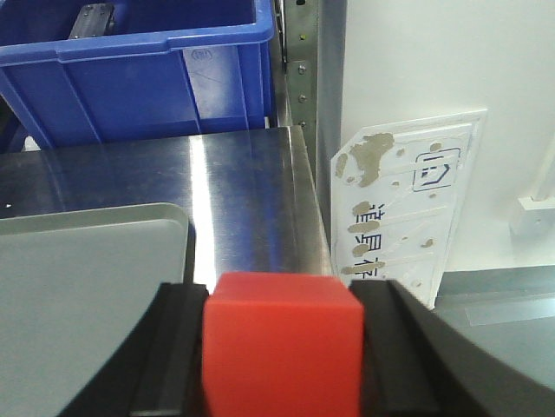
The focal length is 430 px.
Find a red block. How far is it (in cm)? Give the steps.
Position in the image: (282, 356)
Endpoints: (203, 344), (363, 344)
Apparent size = 363 - 203 = 160 px
Real size ≈ 3.2 cm
Depth = focal length × real size / apparent size = 430 × 3.2 / 160 = 8.6 cm
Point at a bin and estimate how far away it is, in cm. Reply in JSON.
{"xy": [140, 78], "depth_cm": 50.6}
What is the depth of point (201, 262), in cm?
39.7
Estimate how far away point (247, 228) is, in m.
0.424
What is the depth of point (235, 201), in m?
0.456
